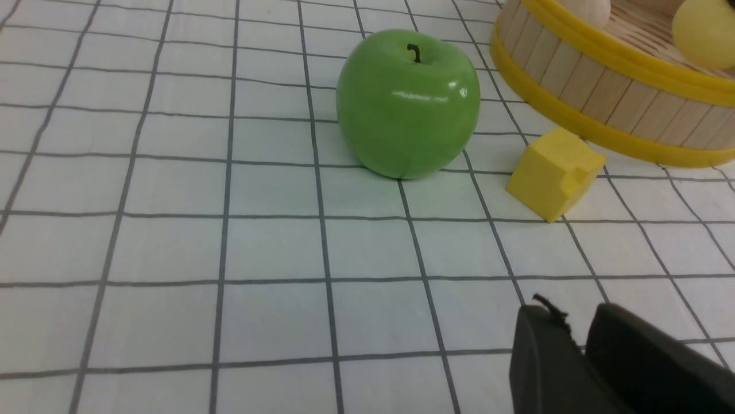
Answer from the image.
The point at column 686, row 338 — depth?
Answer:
26.8 cm
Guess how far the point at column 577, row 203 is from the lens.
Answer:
32.4 cm
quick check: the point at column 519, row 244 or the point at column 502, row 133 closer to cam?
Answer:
the point at column 519, row 244
